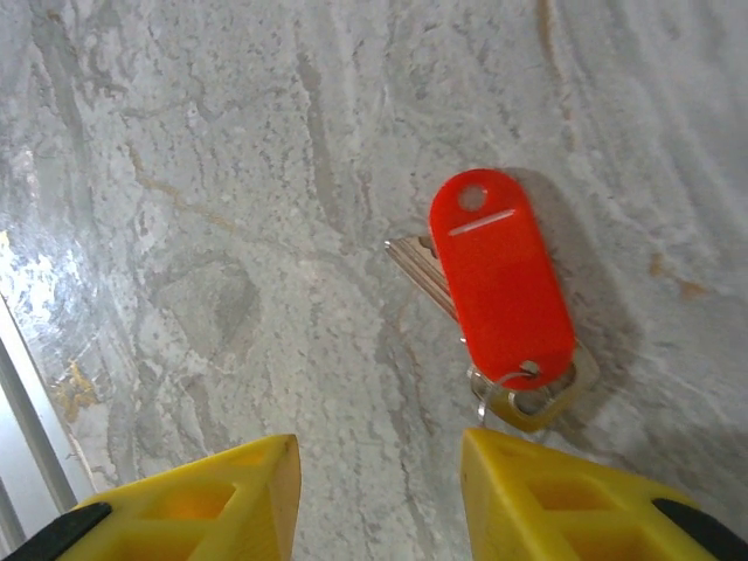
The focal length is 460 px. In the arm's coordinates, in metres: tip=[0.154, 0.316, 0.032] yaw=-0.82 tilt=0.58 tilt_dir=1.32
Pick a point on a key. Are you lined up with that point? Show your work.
Key: pixel (500, 281)
Going straight down, the gripper lands at: (403, 430)
Gap right in the picture: about 0.024 m
Gap up in the picture: about 0.035 m
Picture right, in the arm's axes = (cos(yaw), sin(yaw)) = (cos(-0.82), sin(-0.82)) = (0.682, -0.731)
Picture up, in the arm's axes = (-sin(yaw), cos(yaw)) = (0.731, 0.682)
Move = gap right * picture right + gap up * picture up = 0.024 * (0.682, -0.731) + 0.035 * (0.731, 0.682) = (0.042, 0.006) m
Goal = tip + move = (0.154, 0.316) + (0.042, 0.006) = (0.196, 0.322) m
Length of the move = sqrt(0.042^2 + 0.006^2) = 0.042 m
Lined up (within 0.02 m)? 0.042 >= 0.02, so no
